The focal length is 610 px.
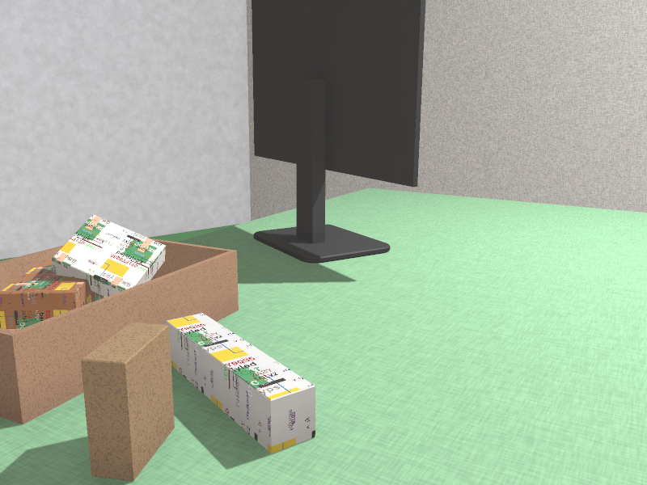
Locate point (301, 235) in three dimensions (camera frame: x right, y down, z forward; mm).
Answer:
(-39, -12, 1067)

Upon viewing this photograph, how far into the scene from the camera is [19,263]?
684mm

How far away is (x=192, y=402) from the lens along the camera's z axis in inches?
20.40

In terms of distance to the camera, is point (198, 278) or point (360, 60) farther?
point (360, 60)

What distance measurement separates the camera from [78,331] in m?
0.521

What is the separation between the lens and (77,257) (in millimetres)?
614

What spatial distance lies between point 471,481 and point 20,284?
45.2cm

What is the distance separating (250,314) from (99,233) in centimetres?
19.6

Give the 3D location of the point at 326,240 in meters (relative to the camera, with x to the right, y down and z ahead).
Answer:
(0.005, -0.004, 1.062)

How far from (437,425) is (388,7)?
0.584 meters

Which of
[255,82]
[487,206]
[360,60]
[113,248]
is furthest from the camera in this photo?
[487,206]

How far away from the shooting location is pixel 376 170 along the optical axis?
0.902 m

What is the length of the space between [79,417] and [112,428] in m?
0.107

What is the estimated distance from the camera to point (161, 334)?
1.459ft

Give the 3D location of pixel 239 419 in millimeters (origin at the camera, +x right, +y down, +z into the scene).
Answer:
(-66, 139, 480)

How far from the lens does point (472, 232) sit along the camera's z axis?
1.182m

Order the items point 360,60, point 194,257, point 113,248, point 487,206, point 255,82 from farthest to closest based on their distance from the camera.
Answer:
point 487,206, point 255,82, point 360,60, point 194,257, point 113,248

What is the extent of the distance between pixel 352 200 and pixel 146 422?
1153mm

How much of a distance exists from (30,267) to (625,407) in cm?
62.8

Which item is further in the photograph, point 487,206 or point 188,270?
point 487,206

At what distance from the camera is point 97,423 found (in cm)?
40.5

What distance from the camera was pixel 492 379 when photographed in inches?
22.28

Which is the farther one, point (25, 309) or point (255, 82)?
point (255, 82)
